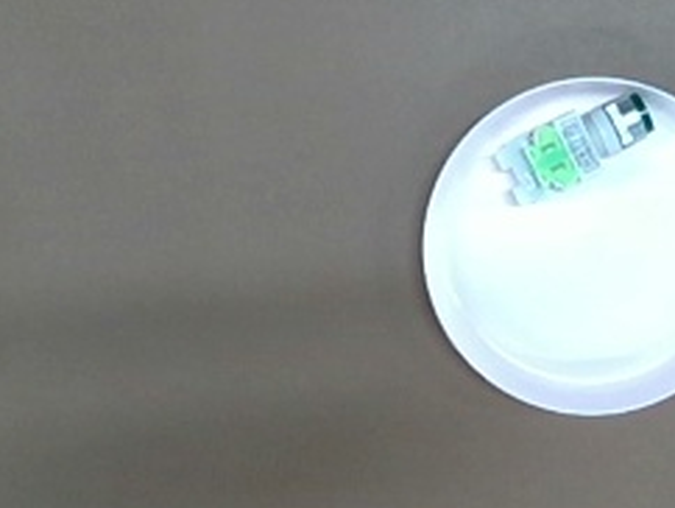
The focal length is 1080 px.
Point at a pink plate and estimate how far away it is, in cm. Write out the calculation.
Position in the image: (598, 272)
Endpoints: (592, 79), (592, 414)
Span in the image = 414 - 79 = 335 px
Real span ≈ 18.3 cm
Distance = focal length · real span / span in the image = 1080 · 18.3 / 335 = 59.0 cm
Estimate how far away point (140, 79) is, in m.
0.595
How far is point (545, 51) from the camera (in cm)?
59.4
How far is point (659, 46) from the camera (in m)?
0.593
